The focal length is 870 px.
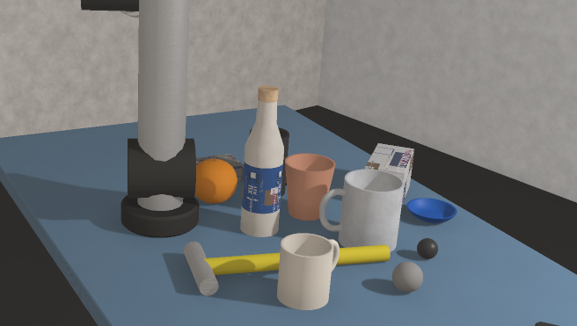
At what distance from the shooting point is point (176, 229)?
1323 millimetres

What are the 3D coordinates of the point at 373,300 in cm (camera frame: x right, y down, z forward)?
(11.6, 18.7, 119.7)

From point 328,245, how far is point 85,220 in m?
0.415

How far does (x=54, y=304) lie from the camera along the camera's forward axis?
2.854 meters

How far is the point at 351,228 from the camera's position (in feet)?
4.325

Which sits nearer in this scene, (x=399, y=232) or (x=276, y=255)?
(x=276, y=255)

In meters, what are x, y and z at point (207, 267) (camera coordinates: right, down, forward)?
(-0.111, 0.143, 1.193)

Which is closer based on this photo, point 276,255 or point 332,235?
point 276,255

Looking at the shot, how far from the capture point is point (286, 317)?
1137 mm

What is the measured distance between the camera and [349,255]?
4.174ft

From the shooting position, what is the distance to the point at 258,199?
1.327 meters

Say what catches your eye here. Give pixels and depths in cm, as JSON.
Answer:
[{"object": "cup", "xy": [307, 184], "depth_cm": 138.5}, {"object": "mug", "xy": [367, 208], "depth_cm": 129.5}, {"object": "bottle", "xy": [263, 169], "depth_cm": 130.8}, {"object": "ball", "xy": [407, 277], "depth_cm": 119.9}]

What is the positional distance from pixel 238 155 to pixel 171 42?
47.4cm

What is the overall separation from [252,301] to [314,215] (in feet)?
0.929

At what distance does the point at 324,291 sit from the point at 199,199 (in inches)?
14.33

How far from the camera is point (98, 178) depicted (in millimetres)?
1515

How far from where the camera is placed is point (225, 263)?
3.993 feet
